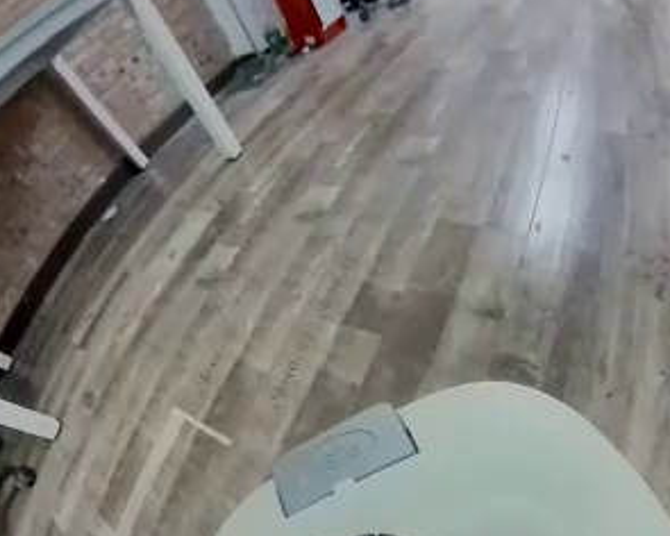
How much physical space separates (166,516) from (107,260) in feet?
3.453

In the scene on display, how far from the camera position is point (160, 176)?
1.550 metres

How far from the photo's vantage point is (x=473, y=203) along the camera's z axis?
75.9cm

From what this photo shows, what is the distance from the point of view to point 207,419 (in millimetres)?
649

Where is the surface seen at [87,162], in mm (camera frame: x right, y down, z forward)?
(-1144, -547, 1506)

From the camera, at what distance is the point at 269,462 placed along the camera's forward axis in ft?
1.778

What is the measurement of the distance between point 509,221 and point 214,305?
2.338ft

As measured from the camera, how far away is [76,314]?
3.778 ft

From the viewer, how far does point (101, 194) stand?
1.579m

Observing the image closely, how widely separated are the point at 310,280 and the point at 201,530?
561mm

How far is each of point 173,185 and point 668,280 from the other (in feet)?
5.289

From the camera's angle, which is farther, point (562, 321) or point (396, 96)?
point (396, 96)

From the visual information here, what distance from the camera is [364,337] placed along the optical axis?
636 millimetres

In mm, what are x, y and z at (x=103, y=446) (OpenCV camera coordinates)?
(-605, 407, 717)

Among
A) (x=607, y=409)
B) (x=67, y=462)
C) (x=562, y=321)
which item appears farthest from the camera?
(x=67, y=462)

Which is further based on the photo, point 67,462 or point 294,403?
point 67,462

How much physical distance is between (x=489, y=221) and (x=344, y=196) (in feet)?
1.252

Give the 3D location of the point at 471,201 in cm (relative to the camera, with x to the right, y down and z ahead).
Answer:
(30.3, -16.2, 76.6)

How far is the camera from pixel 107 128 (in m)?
1.491

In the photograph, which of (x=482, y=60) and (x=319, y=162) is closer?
(x=319, y=162)

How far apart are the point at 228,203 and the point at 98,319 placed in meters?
0.573

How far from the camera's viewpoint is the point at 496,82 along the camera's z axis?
1089 mm

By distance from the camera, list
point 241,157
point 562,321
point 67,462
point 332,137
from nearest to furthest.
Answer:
point 562,321, point 67,462, point 332,137, point 241,157
